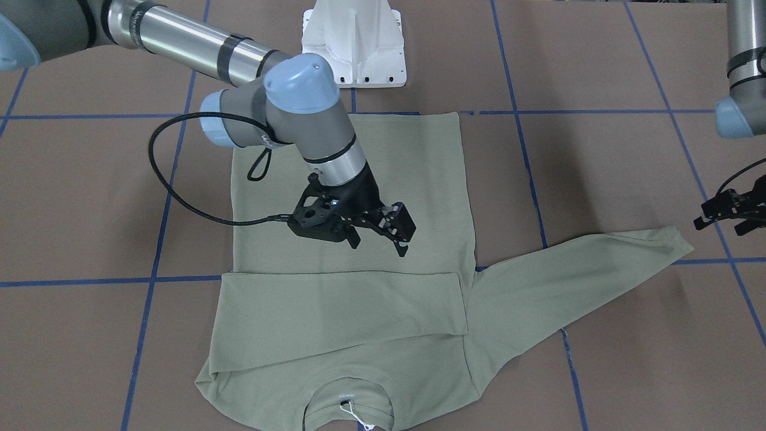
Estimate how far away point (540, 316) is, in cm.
81.0
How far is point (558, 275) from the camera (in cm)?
84.6
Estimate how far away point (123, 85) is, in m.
1.009
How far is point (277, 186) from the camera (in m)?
0.905
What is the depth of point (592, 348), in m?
0.788
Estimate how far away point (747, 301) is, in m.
0.844
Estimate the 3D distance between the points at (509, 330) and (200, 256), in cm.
62.9
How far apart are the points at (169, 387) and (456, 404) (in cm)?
51.0
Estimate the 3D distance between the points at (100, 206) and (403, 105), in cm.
70.7
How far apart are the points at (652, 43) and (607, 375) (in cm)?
91.8
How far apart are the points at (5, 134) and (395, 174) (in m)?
0.879
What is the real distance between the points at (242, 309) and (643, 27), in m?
1.303
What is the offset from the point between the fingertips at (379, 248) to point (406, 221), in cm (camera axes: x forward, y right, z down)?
-8.5, 3.9, -4.4
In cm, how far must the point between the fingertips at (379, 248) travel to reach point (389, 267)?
16.8
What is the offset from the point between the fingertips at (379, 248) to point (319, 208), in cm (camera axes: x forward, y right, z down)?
-14.7, -7.6, -6.2
